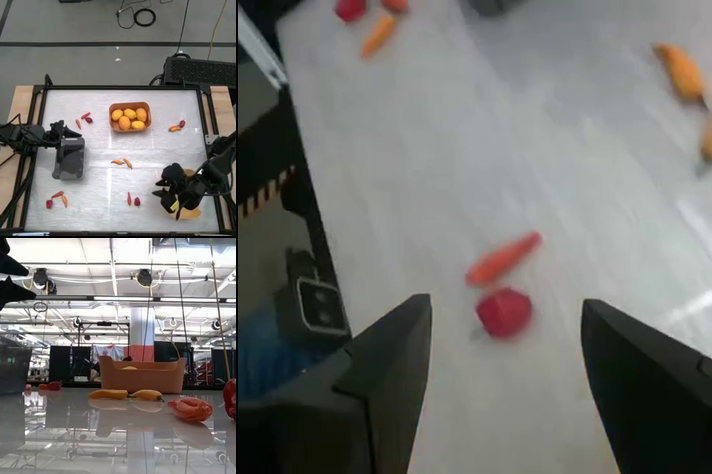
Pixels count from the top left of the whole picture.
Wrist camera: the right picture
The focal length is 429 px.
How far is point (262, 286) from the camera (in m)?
1.61
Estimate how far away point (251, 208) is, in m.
1.77
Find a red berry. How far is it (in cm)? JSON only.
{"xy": [504, 314], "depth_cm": 26.8}
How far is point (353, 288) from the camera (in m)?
0.35
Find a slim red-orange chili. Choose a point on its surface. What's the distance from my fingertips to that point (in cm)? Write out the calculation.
Where the fingertips would meet: pixel (511, 312), depth ≈ 10.9 cm
Slim red-orange chili: pixel (504, 259), depth ≈ 29.2 cm
Forward = object depth - fingertip depth = 29.2 - 10.9 = 18.3 cm
Right of the fingertips ≈ 1.3 cm
Down from the fingertips ≈ -0.4 cm
Straight-line distance = √(forward² + right² + down²) = √(18.3² + 1.3² + (-0.4)²) = 18.4 cm
